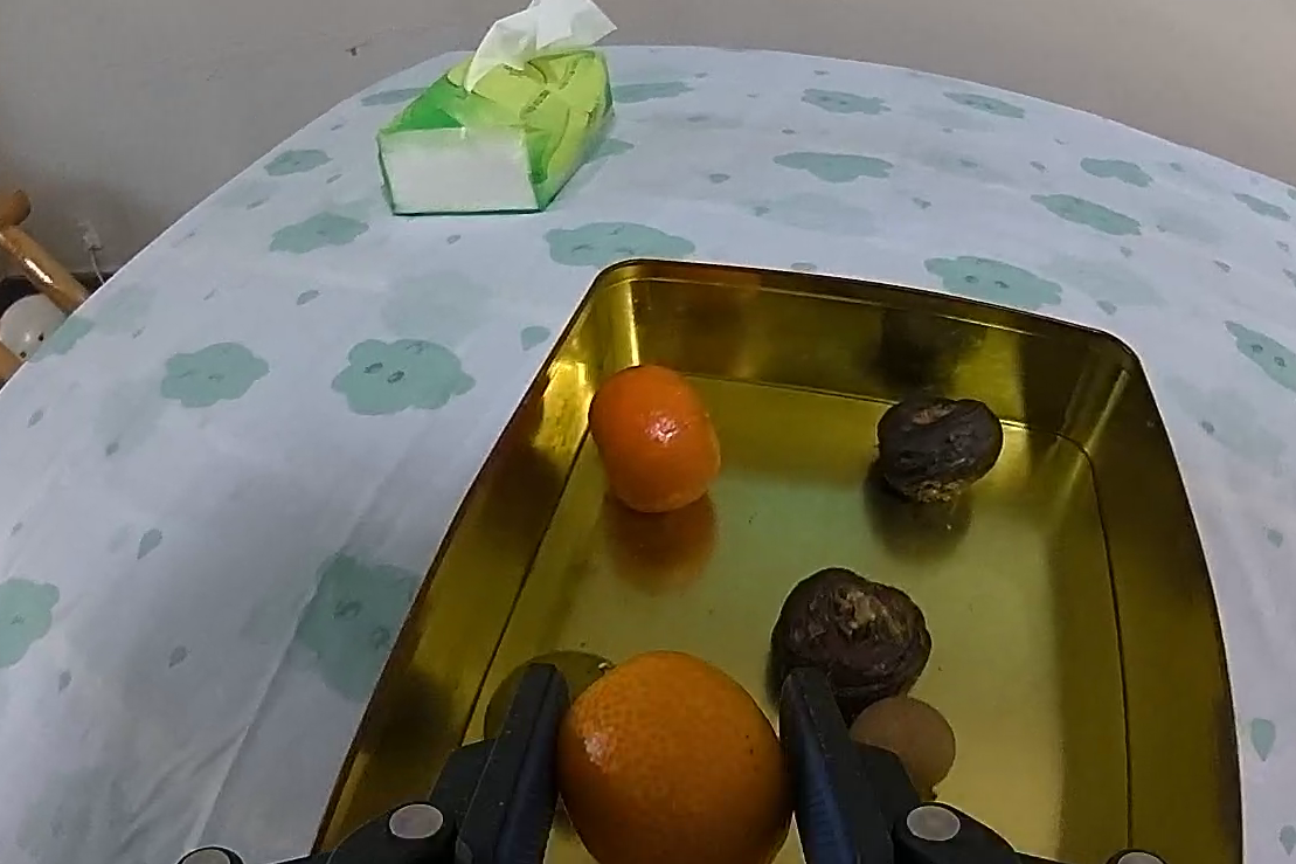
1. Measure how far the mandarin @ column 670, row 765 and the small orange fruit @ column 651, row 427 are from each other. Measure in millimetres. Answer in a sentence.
I get 112 mm.
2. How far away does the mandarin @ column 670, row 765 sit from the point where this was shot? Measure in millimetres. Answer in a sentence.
The mandarin @ column 670, row 765 sits about 95 mm away.
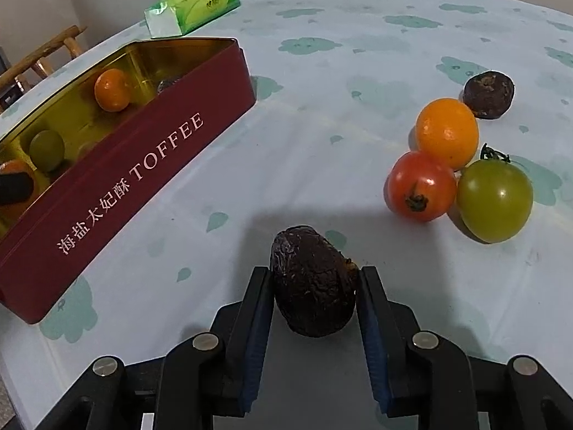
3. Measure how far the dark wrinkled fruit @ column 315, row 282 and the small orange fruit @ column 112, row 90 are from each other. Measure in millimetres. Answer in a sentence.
I get 277 mm.
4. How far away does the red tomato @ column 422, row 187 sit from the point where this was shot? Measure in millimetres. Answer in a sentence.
The red tomato @ column 422, row 187 sits about 140 mm away.
